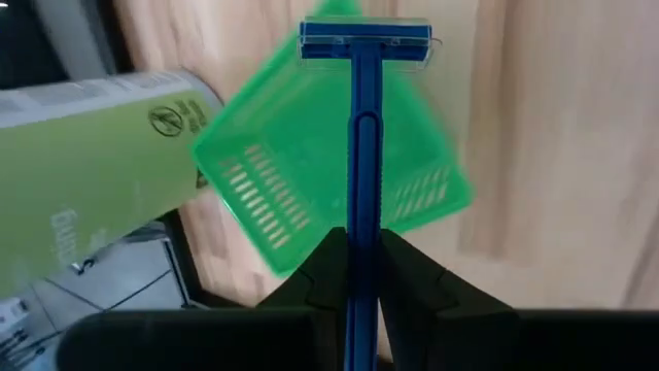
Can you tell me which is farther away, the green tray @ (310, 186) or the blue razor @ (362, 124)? I think the green tray.
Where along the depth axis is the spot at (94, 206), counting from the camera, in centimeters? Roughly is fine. Maybe 19 cm.
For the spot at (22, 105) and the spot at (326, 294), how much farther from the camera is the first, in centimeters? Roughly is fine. Close to 11 cm.
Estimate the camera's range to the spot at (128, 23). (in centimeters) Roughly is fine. Somewhere near 27 cm.
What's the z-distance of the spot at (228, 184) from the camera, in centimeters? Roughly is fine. 22 cm.
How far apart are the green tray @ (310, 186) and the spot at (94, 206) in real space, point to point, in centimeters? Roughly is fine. Around 13 cm, point to point.
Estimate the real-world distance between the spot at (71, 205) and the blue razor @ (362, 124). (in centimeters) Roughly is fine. About 17 cm apart.
